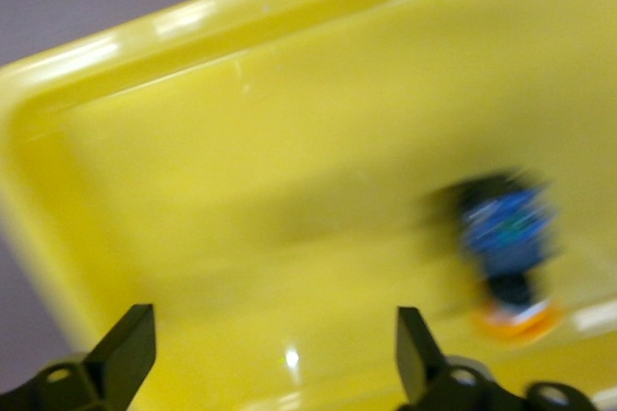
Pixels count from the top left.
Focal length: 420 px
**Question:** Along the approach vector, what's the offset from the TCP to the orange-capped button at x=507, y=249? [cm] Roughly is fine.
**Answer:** 3

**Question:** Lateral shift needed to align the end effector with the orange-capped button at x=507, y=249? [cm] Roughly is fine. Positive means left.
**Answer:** -10

